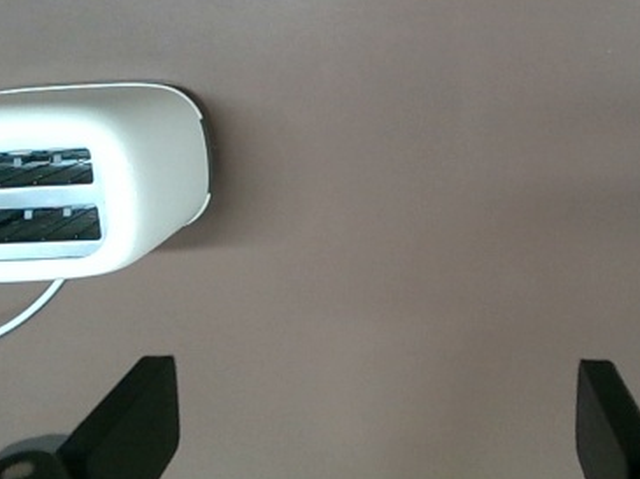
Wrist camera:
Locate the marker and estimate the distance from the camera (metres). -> No marker visible
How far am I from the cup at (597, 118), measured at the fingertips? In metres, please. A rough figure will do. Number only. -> Cup not visible
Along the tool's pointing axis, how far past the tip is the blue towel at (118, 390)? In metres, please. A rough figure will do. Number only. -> Blue towel not visible
